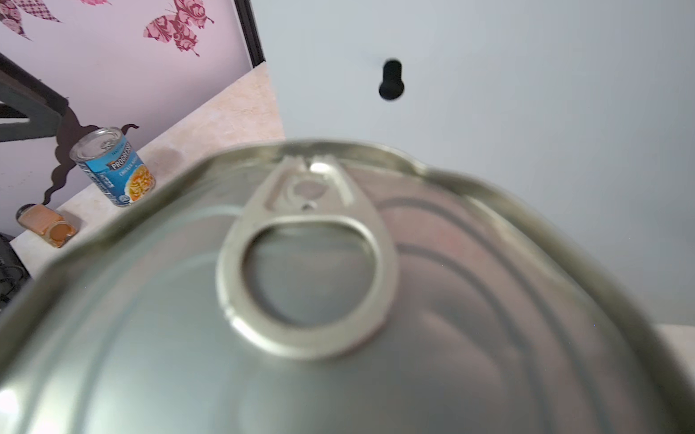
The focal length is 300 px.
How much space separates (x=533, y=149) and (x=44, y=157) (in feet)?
2.651

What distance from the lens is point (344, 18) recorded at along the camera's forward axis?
0.148 metres

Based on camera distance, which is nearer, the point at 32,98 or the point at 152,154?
the point at 32,98

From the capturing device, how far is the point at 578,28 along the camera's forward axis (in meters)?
0.150

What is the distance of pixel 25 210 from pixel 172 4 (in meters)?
0.507

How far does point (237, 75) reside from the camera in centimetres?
85.1

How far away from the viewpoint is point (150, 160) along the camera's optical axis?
1.972 ft

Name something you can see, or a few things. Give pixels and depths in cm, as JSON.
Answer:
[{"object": "blue-labelled can", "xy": [117, 167], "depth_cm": 46.8}, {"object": "small brown jar", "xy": [47, 225], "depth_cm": 45.2}]

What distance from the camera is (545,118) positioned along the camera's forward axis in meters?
0.186

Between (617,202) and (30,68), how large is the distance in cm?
84.1

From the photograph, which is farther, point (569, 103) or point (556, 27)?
point (569, 103)

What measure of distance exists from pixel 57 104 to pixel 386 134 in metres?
0.291

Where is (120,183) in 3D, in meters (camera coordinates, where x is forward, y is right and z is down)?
(0.484, -0.400, -0.055)

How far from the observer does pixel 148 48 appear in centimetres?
62.2

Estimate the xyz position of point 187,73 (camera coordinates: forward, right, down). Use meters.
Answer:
(0.722, -0.420, -0.352)

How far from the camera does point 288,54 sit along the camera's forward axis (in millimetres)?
162

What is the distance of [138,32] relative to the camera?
595mm

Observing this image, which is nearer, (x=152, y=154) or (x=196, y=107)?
(x=152, y=154)
